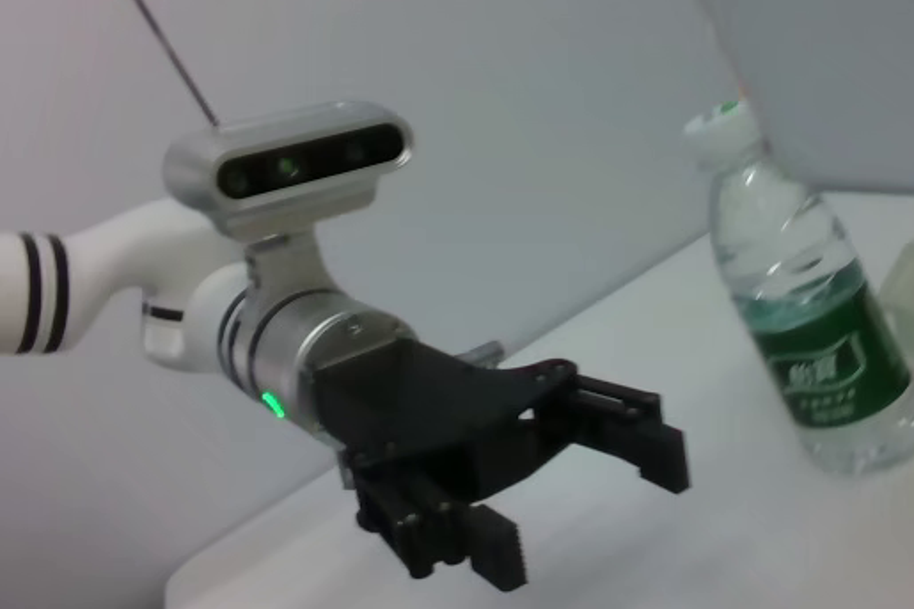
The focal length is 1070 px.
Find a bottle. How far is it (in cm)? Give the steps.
Position in the image: (787, 260)
Opposite edges: (718, 109), (881, 468)
Apparent span = √((881 - 718)² + (468 - 109)²) = 394 px
Physical span ≈ 17.9 cm
Depth = focal length · physical span / apparent span = 1070 · 17.9 / 394 = 48.6 cm
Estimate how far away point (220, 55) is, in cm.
80.7
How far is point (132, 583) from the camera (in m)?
0.814
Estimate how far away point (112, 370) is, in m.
0.801
